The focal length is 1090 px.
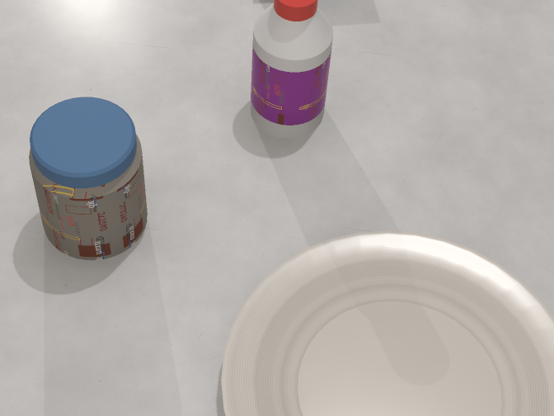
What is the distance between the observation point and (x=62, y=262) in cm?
74.3

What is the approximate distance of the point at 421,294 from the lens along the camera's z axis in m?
0.733

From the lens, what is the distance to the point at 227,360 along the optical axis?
685 millimetres

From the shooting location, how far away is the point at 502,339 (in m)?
0.713

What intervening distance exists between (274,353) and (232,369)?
3.1 cm

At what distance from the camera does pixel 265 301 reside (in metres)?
0.713

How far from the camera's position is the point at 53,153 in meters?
0.676

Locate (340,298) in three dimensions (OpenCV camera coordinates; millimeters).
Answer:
(43, 60, 728)

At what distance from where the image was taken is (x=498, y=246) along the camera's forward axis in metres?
0.767

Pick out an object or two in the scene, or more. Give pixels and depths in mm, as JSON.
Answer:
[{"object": "bottle", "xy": [290, 68], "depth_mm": 755}, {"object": "jar", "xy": [88, 177], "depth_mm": 671}]

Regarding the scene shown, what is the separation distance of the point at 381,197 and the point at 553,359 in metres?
0.172

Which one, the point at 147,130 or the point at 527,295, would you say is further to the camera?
the point at 147,130

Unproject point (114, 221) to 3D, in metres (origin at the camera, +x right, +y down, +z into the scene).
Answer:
(-0.106, 0.009, 0.711)

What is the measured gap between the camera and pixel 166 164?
2.614 feet

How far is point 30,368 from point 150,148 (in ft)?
0.631

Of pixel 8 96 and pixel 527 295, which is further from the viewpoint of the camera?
pixel 8 96

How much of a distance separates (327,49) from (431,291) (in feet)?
0.598

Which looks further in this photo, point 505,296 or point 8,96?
point 8,96
